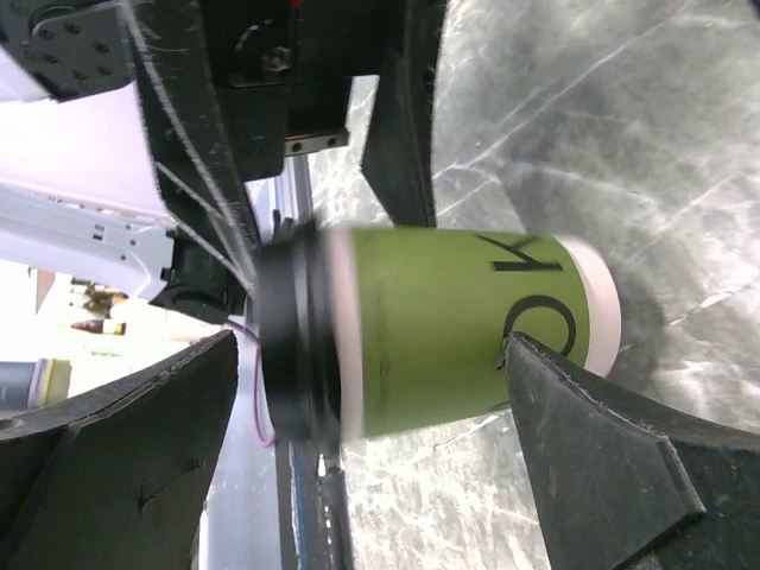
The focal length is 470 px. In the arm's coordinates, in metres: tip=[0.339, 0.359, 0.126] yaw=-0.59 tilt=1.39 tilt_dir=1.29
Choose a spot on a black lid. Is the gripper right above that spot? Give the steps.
Black lid: at (299, 356)
Where the gripper would land: (595, 368)
Gap right in the picture ≈ -0.001 m
Gap up in the picture ≈ -0.007 m, after correcting for the viewing angle (in raw pixels, the point is above the landing spot)
Picture right, in the arm's axes = (cos(yaw), sin(yaw)) = (cos(-0.59), sin(-0.59)) = (0.831, -0.556)
Picture up, in the arm's axes = (-sin(yaw), cos(yaw)) = (0.556, 0.831)
Move = gap right × picture right + gap up × picture up = -0.001 × (0.831, -0.556) + (-0.007) × (0.556, 0.831) = (-0.005, -0.005) m
Goal = tip + move = (0.339, 0.359) + (-0.005, -0.005) = (0.334, 0.354) m
Distance to move = √((-0.005)² + (-0.005)²) = 0.007 m
Lined up (within 0.02 m)? 0.007 < 0.02, so yes
